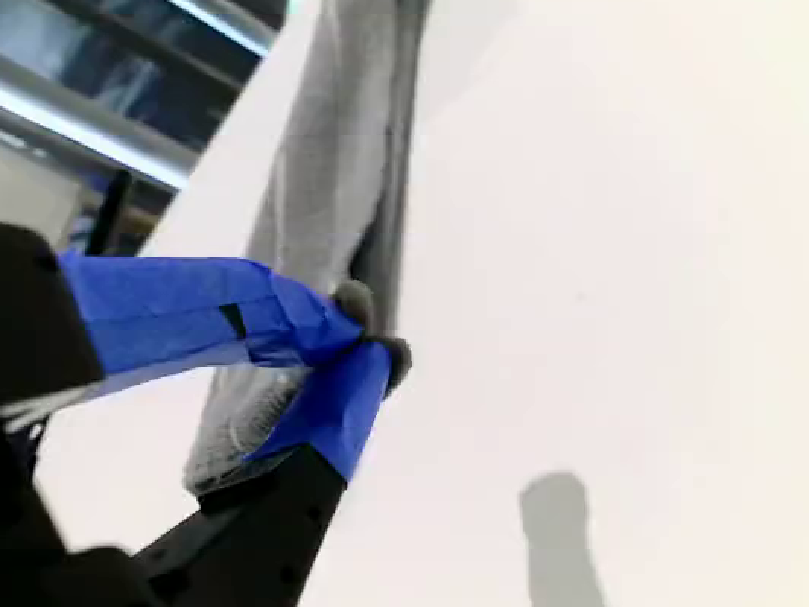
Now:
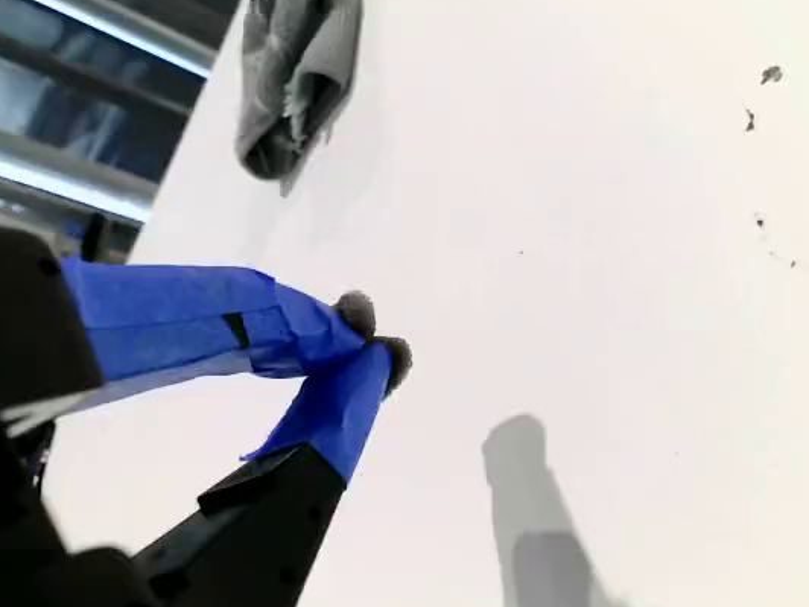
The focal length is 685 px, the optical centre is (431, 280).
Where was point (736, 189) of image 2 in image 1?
[805, 278]
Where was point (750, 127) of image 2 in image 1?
out of view
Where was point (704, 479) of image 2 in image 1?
[739, 558]
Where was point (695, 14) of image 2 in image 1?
[781, 95]
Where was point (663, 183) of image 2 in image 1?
[729, 257]
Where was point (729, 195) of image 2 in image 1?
[796, 283]
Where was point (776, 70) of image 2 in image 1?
out of view
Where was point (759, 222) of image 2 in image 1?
out of view
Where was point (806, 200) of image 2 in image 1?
out of view
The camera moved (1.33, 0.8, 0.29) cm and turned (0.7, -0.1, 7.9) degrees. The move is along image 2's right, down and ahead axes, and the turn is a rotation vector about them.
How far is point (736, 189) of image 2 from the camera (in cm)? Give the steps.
Same point in image 1: (805, 278)
Lens distortion: small
Without the rotation = (805, 278) rotated by (-0.7, 0.1, -7.9) degrees = (803, 235)
Shift in x = 803 - 736 = 67 px
Pixels from centre = 803 - 431 = 372 px
Depth = (focal length · move right - pixels from centre · move ahead) / shift = (685 · 1.33 - 372 · 0.29) / 67 = (911.05 - 107.88) / 67 = 803.17 / 67 = 12.0 cm
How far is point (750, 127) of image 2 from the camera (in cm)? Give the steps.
Same point in image 1: out of view, so can't triangulate
Depth by eye ≈ 12.2 cm
